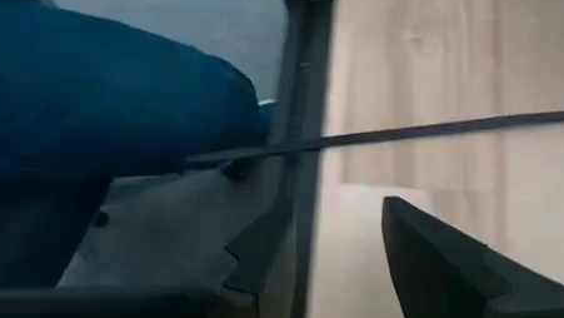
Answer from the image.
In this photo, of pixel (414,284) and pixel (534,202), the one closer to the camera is pixel (414,284).
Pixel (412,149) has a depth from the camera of 14 centimeters.
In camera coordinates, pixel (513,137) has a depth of 14 centimeters.
